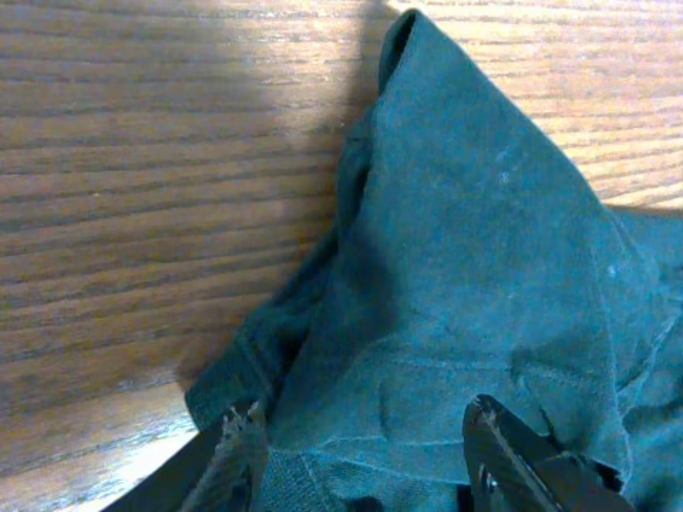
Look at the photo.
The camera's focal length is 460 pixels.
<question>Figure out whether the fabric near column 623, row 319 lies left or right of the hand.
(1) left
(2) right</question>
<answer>2</answer>
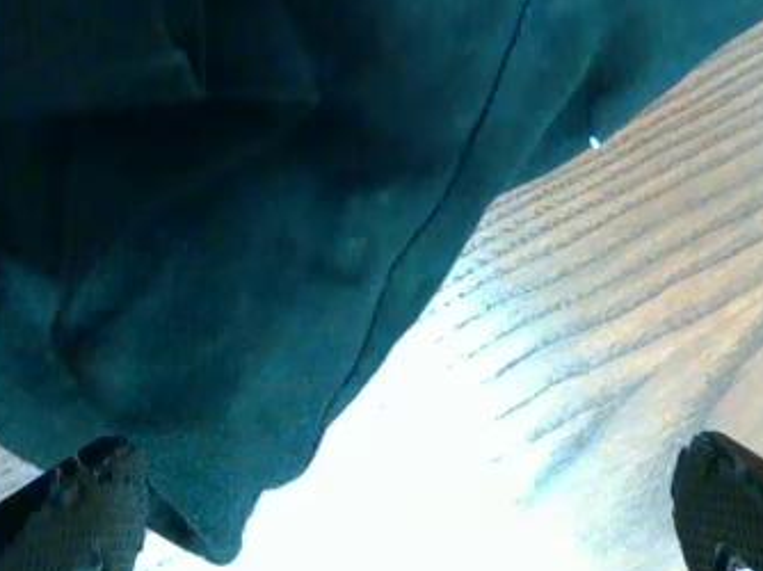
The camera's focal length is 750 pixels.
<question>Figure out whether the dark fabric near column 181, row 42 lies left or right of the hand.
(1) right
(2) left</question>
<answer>2</answer>
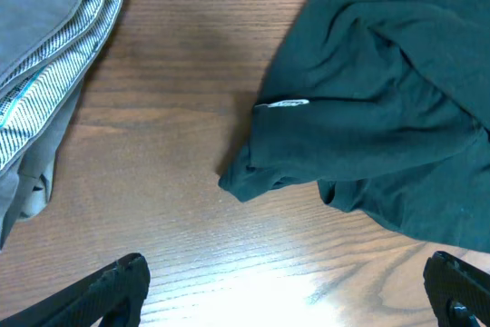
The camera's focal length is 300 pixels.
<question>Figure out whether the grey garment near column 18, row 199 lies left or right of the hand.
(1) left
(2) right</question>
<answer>1</answer>
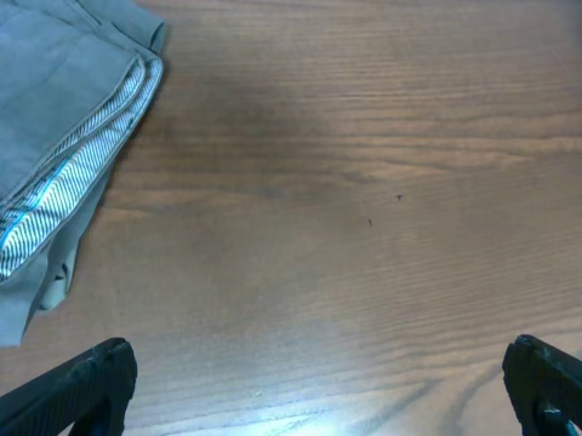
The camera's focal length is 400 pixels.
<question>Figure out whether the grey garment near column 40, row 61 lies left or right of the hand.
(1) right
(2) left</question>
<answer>2</answer>
